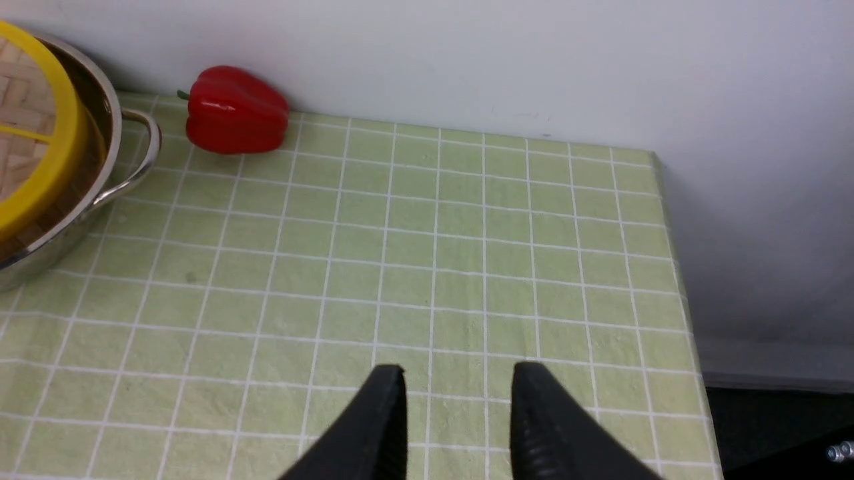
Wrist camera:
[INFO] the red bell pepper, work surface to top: 2.8 inches
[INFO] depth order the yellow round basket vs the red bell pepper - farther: The red bell pepper
